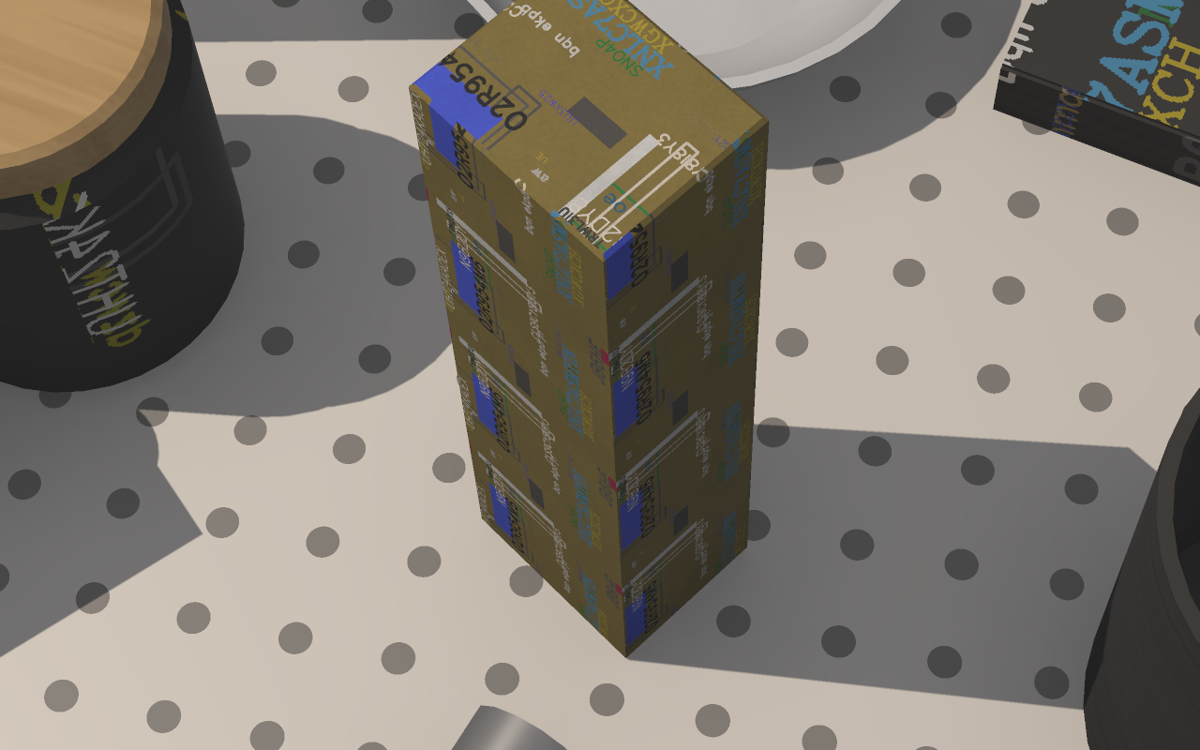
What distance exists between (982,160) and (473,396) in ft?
0.54

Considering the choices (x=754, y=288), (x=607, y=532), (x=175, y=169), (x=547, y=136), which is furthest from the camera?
(x=175, y=169)

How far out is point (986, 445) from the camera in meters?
0.61

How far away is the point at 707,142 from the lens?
440 mm

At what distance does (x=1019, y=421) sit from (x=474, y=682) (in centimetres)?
13.6

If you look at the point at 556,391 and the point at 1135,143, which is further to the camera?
the point at 1135,143

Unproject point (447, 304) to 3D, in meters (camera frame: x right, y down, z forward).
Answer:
(-0.029, -0.013, 0.514)

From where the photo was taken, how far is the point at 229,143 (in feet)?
2.14

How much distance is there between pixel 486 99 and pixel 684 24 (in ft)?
0.73

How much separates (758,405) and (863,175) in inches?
2.58

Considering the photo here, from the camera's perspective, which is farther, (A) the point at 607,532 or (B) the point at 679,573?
(B) the point at 679,573

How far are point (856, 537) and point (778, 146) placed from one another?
0.335 ft

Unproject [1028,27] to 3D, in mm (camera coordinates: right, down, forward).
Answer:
(101, -81, 639)

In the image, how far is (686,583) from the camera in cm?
58.7

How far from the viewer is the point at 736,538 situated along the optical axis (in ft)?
1.94

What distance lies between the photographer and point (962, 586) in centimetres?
59.8

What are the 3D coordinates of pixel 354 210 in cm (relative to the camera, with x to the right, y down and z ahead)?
(-5.8, -3.9, 64.4)

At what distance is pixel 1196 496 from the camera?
0.56 metres

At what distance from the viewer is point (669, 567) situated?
1.869 ft

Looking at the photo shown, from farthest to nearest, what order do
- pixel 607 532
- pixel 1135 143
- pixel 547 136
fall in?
1. pixel 1135 143
2. pixel 607 532
3. pixel 547 136

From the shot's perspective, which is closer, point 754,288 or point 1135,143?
point 754,288

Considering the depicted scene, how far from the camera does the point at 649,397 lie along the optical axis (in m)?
0.49

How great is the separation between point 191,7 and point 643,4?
0.11 m
